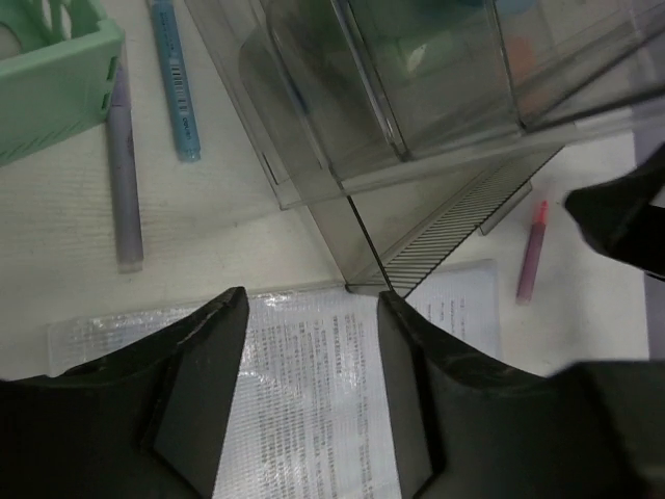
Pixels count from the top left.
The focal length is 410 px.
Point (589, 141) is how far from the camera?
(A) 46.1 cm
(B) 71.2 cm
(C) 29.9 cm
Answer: (A) 46.1 cm
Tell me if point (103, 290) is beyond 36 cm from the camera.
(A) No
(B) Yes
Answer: (A) No
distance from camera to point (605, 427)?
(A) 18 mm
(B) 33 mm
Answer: (B) 33 mm
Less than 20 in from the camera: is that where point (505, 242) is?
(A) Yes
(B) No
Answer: (A) Yes
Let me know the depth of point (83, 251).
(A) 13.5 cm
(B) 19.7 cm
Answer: (B) 19.7 cm
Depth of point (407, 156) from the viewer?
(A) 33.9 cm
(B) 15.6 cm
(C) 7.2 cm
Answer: (B) 15.6 cm
